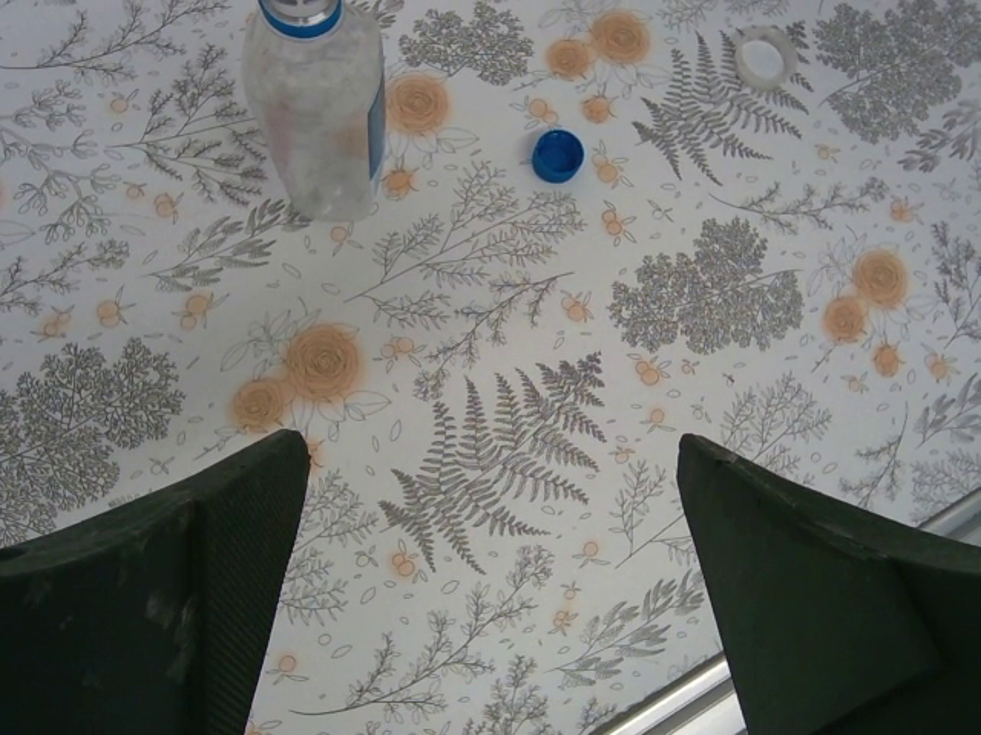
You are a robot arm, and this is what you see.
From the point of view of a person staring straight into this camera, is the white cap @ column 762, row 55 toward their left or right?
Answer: Left.
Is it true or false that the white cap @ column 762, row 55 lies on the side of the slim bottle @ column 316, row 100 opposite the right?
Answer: False.
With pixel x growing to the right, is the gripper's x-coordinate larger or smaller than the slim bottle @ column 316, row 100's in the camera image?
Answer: Larger.
